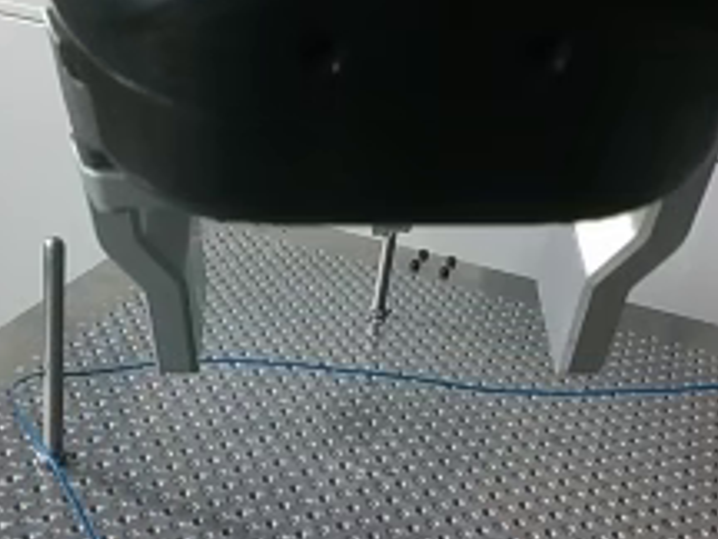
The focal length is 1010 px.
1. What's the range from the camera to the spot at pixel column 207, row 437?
about 688 millimeters
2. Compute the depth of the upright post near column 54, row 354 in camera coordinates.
about 605 millimeters
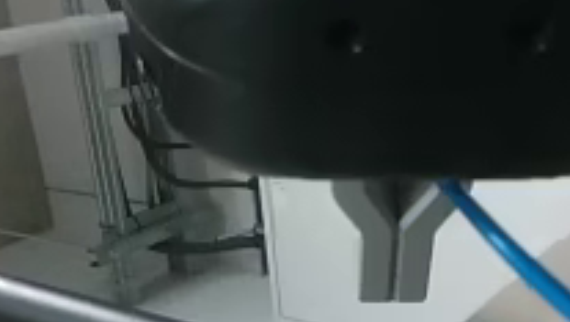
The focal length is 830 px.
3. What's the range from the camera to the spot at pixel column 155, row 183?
about 2147 millimeters
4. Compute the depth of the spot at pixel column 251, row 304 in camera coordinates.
about 1962 millimeters
